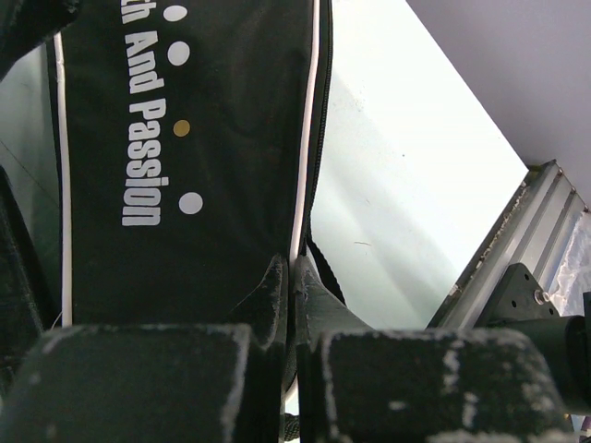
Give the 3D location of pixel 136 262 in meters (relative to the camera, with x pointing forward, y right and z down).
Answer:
(0.168, -0.078, 0.020)

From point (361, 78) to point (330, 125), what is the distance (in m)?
0.08

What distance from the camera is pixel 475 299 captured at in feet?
0.98

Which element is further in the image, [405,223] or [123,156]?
[405,223]

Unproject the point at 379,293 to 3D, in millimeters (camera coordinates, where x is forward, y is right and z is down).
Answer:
(244, 55, 50)

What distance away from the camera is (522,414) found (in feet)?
0.09

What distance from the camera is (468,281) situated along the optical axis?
0.32 meters

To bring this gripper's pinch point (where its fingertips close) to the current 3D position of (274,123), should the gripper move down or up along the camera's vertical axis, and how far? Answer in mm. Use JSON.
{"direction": "up", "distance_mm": 69}

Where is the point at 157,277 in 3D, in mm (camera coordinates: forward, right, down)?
(167, -67, 27)

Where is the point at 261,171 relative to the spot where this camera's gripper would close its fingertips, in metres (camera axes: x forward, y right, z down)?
(0.032, -0.018, -0.043)

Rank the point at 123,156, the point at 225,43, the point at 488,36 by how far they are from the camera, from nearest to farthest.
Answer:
the point at 123,156 → the point at 225,43 → the point at 488,36

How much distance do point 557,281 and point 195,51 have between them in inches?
15.55

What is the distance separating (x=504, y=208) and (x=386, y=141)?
16.9 centimetres

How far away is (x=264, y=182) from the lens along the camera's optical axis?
179 mm

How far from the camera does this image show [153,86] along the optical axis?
7.94 inches

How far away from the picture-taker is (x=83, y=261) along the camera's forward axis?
0.16 metres

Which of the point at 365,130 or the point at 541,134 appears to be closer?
the point at 365,130

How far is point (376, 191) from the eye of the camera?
278 mm

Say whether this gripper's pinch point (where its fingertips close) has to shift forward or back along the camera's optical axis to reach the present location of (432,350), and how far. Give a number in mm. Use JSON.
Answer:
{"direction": "back", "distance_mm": 118}

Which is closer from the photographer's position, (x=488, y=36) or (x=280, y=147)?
(x=280, y=147)

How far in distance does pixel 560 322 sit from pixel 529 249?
152 mm

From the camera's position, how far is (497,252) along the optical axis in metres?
0.34

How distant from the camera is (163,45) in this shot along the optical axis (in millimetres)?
208

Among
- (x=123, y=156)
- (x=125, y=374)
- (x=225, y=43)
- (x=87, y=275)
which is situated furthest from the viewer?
(x=225, y=43)

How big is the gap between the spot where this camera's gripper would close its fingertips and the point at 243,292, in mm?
32

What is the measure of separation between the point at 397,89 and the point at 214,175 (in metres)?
0.23

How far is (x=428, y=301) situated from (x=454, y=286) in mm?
43
